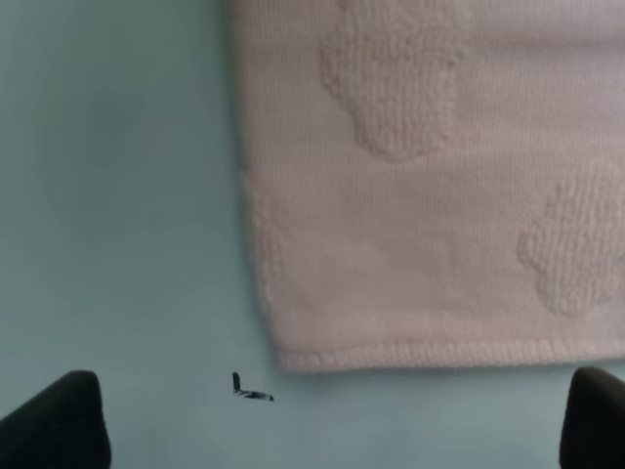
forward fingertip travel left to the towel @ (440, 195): 3.5 centimeters
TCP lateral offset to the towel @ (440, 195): 2.9 centimeters to the right
